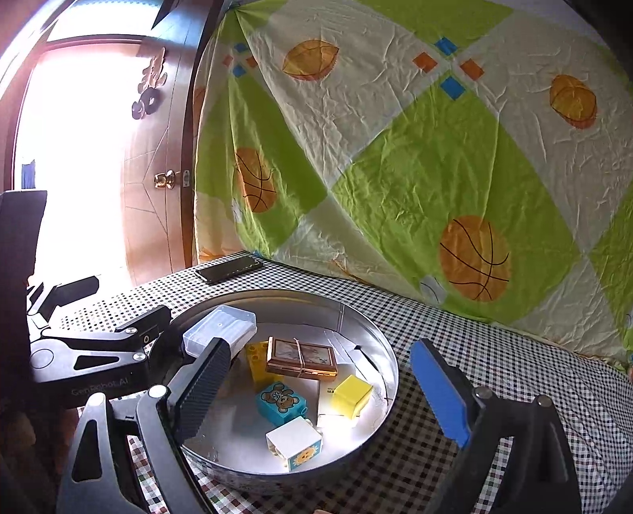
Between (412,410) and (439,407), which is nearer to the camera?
(439,407)

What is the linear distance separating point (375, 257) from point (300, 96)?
0.39 m

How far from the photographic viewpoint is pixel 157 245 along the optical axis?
0.84m

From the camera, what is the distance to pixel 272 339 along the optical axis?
0.25 metres

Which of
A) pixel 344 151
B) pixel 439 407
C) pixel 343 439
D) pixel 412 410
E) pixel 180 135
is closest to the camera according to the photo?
pixel 439 407

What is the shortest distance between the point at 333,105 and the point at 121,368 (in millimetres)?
512

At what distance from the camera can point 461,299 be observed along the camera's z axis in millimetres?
417

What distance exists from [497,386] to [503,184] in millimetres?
327

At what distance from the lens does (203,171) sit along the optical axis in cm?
62.1

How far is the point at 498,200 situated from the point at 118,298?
0.74 meters

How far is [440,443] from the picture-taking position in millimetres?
180

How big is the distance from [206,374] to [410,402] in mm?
257

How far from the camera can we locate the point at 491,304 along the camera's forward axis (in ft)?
1.25

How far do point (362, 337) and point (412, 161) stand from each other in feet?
1.01

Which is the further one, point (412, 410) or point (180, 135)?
point (180, 135)

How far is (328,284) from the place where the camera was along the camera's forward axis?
533 mm

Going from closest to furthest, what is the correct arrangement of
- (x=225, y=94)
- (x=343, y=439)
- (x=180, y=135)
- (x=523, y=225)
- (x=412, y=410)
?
(x=343, y=439) < (x=412, y=410) < (x=523, y=225) < (x=225, y=94) < (x=180, y=135)

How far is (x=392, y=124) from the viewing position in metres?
0.38

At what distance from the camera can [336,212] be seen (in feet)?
1.68

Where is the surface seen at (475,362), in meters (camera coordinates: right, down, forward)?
(0.256, 0.165, 0.306)

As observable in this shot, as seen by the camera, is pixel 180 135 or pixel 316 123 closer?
pixel 316 123

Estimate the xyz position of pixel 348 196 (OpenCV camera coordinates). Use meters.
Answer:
(0.063, -0.121, 0.478)

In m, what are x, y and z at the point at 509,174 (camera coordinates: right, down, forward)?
(0.327, -0.148, 0.303)
